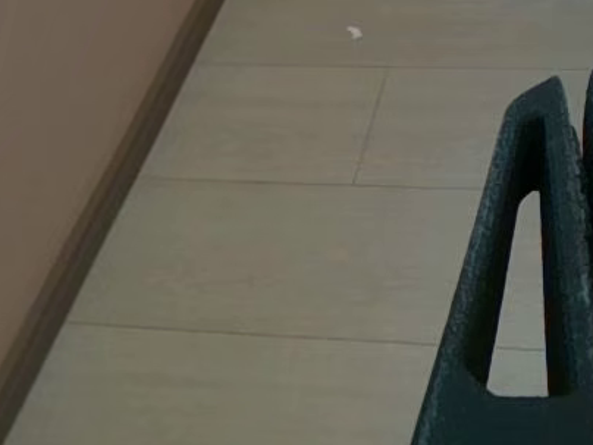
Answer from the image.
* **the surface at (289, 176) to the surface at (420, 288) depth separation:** 14.7 cm
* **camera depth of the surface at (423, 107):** 113.7 cm
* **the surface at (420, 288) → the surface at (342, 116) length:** 28.2 cm
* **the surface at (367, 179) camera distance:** 108.3 cm
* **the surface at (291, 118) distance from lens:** 117.8 cm
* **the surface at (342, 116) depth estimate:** 115.8 cm
